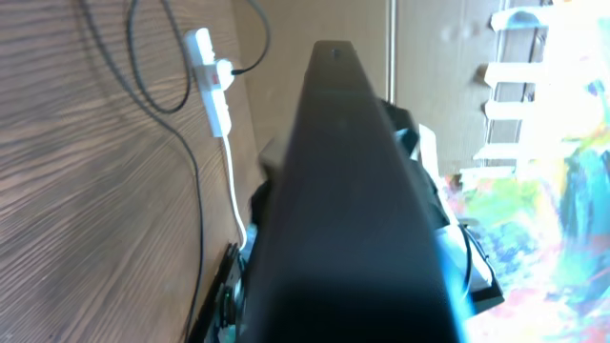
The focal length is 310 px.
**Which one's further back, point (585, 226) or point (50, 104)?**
point (585, 226)

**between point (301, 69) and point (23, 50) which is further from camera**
point (301, 69)

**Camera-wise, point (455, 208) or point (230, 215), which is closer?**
point (230, 215)

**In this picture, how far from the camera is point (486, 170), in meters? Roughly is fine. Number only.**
1.04

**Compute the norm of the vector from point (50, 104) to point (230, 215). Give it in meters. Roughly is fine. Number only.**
0.48

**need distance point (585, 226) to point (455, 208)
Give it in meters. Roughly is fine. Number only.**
0.51

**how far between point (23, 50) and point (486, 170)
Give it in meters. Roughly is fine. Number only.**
1.16

